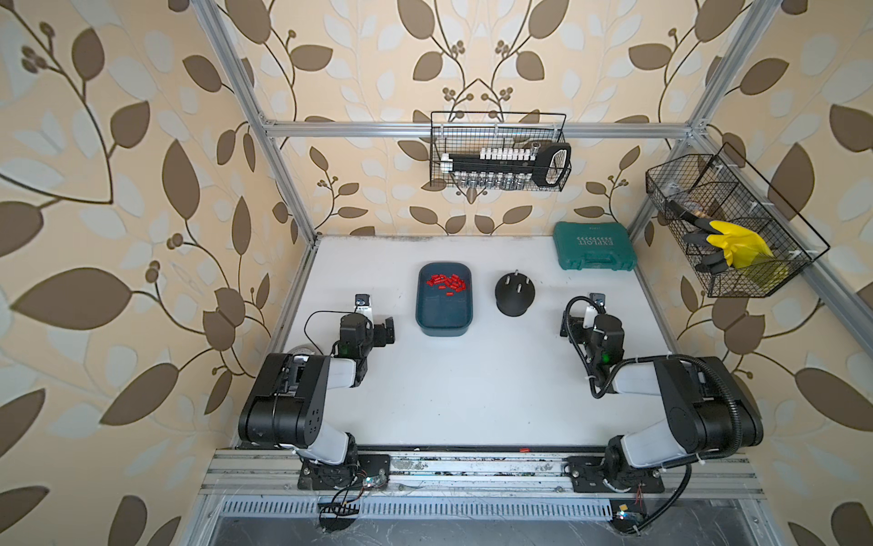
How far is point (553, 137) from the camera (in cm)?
93.5
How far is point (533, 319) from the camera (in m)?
1.004
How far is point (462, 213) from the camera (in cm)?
119.1
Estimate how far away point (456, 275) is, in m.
1.088
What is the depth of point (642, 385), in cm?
59.6
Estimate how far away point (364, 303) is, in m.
0.843
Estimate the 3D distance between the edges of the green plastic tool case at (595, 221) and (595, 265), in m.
0.164
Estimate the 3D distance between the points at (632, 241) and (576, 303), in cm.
64.4
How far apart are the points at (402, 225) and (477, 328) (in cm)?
48.3
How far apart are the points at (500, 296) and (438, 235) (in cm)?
36.9
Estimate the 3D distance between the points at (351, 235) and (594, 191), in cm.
87.4
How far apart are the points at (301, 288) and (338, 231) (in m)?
0.258
